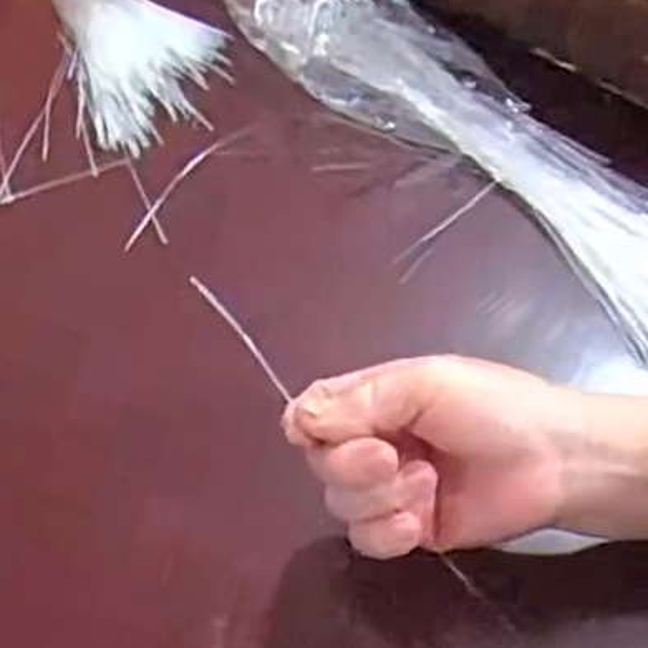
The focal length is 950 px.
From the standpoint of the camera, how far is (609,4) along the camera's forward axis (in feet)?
1.797

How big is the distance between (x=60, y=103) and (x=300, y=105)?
0.170 m

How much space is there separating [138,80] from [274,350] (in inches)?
8.18

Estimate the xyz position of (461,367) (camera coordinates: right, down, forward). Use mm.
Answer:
(53, 17, 362)

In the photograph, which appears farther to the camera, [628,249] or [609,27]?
[609,27]

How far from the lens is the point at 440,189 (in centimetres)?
57.5

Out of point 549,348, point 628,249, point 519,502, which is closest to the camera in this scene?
point 519,502

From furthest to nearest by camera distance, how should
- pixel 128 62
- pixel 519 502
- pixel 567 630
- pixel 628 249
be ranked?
pixel 128 62
pixel 567 630
pixel 628 249
pixel 519 502

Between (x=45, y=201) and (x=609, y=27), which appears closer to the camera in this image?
(x=609, y=27)

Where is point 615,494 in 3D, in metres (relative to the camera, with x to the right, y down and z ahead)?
(0.112, 0.066, 0.353)

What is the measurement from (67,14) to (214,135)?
0.198 metres

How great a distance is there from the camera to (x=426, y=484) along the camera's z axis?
0.357m

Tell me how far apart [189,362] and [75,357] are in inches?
2.90

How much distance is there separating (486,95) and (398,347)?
0.170 meters

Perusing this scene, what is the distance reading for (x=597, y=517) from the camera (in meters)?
0.356

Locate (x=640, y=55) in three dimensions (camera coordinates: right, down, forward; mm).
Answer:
(188, -159, 562)

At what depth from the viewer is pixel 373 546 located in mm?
369

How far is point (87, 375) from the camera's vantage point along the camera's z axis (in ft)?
2.138

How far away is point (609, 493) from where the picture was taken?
0.353m

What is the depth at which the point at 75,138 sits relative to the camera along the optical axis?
0.660 m

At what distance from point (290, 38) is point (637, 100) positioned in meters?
0.224

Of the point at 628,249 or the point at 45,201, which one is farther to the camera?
the point at 45,201

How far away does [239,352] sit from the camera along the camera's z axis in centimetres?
64.4
